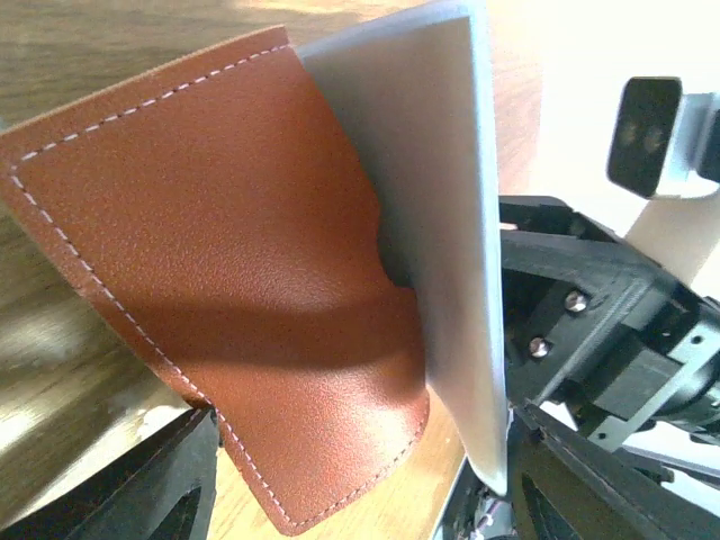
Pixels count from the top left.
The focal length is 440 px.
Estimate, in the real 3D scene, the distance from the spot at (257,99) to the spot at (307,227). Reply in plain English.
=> A string stretched from the spot at (257,99) to the spot at (307,227) would measure 2.8 cm.
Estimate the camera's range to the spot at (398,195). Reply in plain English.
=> Looking through the camera, the spot at (398,195) is about 9.9 cm away.
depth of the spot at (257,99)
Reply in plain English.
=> Relative to the camera, the spot at (257,99) sits at a depth of 8.9 cm.
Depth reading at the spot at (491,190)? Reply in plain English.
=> The camera depth at the spot at (491,190) is 7.8 cm.
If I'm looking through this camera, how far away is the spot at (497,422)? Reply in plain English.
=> The distance from the camera to the spot at (497,422) is 9.9 cm.
